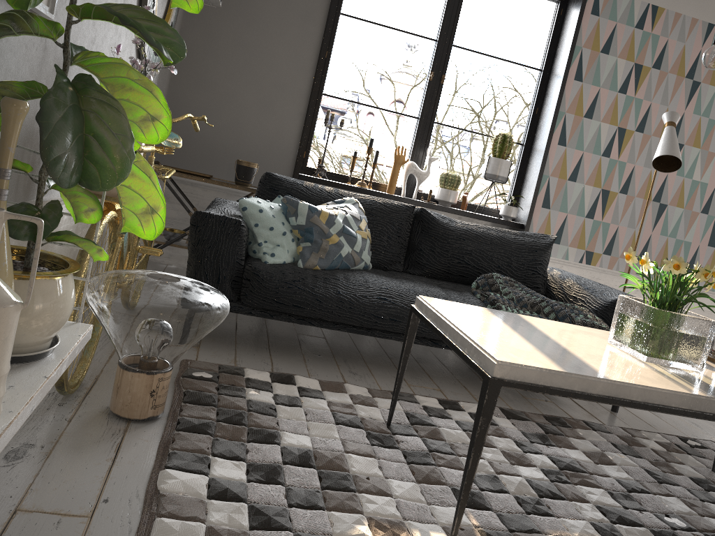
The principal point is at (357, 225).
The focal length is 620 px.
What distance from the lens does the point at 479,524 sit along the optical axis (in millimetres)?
1694

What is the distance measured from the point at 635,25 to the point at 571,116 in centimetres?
84

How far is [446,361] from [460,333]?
1628 millimetres

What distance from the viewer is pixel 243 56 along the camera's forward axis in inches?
164

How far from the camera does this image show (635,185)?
4.82 m

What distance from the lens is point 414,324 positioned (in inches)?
87.1

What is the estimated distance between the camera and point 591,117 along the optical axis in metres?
4.68

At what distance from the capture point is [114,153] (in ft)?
3.68

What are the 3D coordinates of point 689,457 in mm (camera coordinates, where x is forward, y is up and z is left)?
(2650, -994, -1424)

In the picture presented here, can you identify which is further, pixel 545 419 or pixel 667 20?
pixel 667 20

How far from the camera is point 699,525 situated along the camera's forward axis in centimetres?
200

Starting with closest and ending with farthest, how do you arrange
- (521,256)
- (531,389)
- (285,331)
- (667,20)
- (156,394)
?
(531,389)
(156,394)
(285,331)
(521,256)
(667,20)

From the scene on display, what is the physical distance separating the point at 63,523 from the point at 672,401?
1518mm

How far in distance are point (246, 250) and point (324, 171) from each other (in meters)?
1.63

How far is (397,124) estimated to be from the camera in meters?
10.2

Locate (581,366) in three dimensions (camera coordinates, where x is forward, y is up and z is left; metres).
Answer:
(1.69, -0.38, -0.61)

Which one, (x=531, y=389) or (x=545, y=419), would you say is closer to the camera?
(x=531, y=389)

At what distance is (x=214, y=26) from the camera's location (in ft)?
13.5

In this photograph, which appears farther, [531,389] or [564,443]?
[564,443]

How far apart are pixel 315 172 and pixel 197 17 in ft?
4.28

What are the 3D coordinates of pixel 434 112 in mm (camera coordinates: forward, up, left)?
(4653, 852, -581)

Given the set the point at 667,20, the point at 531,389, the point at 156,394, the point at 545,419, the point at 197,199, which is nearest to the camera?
the point at 531,389

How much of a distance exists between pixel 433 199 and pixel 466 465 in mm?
3290
